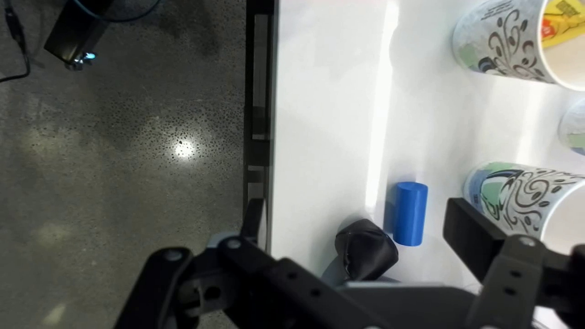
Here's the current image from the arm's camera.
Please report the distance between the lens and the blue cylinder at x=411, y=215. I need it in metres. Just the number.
0.349
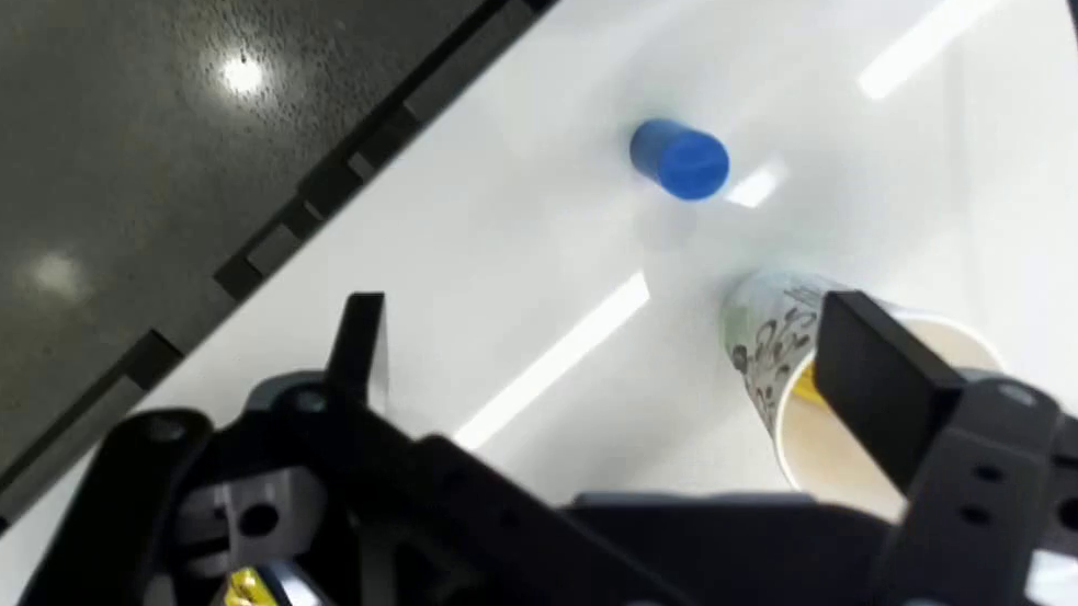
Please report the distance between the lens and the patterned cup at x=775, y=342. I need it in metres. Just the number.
0.323
